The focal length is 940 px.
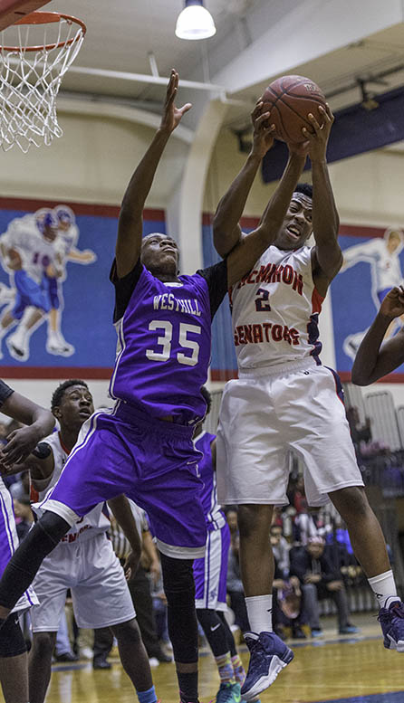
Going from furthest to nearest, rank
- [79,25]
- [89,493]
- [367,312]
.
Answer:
[367,312] → [79,25] → [89,493]

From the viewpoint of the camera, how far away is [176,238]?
13.8 m

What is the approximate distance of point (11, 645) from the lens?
4.10m

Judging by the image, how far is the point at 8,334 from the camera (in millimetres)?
12961

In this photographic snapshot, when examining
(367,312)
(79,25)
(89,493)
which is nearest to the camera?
(89,493)

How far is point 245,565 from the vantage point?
435 centimetres

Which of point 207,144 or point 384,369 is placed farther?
point 207,144

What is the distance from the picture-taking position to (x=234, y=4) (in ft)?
40.3

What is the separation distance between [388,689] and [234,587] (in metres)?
4.44

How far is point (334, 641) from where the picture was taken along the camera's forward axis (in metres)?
10.4

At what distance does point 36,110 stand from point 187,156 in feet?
22.7

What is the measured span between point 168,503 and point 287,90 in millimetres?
2031

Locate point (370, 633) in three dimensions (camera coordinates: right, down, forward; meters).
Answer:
(1.99, 3.33, 11.11)

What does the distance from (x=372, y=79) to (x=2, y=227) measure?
18.0ft

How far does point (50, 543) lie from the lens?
3986mm

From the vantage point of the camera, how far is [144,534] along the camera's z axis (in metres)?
10.2

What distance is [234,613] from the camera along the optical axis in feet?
34.1

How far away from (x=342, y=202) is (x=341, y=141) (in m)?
2.17

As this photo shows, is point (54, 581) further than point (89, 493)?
Yes

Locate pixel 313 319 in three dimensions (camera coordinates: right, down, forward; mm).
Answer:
(558, -158, 4703)

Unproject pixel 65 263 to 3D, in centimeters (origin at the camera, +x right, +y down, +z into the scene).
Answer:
(-195, -126, 1348)

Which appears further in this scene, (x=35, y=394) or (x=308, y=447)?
(x=35, y=394)

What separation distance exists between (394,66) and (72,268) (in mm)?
5228
